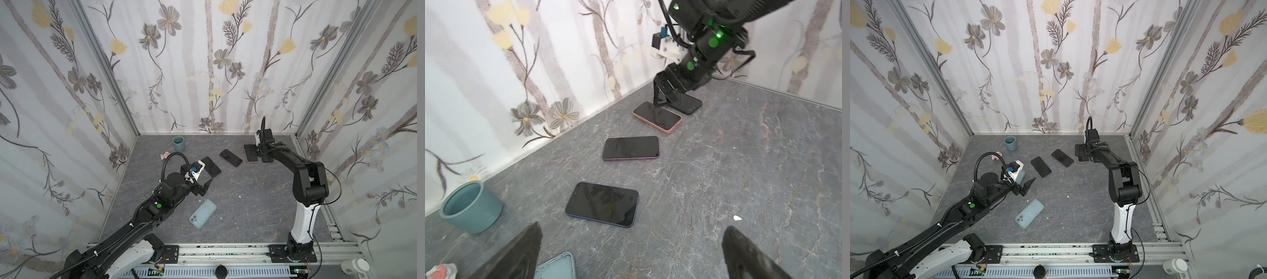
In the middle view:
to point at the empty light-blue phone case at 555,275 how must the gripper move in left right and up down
left by 123 millimetres and down by 253 millimetres
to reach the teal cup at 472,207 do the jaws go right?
no
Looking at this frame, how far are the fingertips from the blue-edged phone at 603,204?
~303 millimetres
